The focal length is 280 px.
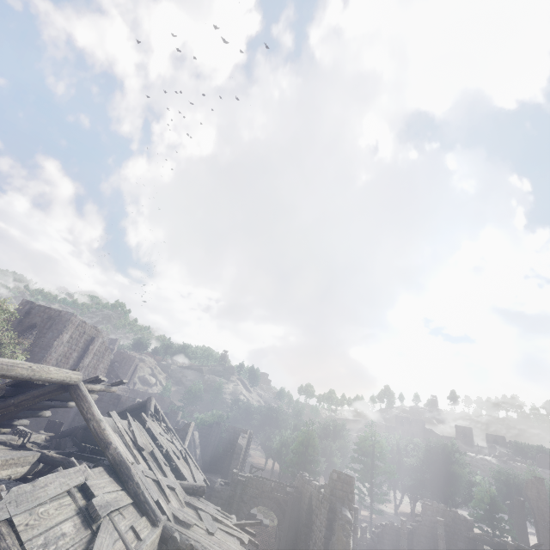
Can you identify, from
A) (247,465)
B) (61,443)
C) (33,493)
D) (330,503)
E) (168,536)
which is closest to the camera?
(33,493)

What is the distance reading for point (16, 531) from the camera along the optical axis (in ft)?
14.3

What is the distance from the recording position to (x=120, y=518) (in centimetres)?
686

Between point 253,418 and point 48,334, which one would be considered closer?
point 48,334

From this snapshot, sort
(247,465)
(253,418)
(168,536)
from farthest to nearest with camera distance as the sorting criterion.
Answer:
(253,418) > (247,465) > (168,536)

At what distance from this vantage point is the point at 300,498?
21.5 m

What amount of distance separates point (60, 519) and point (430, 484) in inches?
2216

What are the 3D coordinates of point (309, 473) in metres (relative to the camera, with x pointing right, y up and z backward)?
(3.95, -22.60, -31.23)

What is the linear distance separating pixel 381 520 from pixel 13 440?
173ft

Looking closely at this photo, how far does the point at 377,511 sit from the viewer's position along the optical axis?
33.4 m

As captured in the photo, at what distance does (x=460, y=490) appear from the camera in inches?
1623

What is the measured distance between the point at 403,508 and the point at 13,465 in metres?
73.2

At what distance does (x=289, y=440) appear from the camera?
52.5m

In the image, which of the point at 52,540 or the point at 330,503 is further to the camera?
the point at 330,503

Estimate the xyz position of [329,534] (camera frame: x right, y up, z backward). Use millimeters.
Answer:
(2831, -13441, -14266)

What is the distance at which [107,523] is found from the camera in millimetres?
6258

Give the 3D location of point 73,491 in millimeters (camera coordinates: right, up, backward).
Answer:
(-4420, -4740, -6031)

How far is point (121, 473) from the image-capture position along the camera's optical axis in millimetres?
8250

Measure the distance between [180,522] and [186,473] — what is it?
528cm

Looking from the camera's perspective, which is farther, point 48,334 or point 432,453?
point 432,453

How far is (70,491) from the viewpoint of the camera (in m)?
5.97

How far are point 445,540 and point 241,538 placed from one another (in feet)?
93.4

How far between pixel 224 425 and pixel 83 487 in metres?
38.5
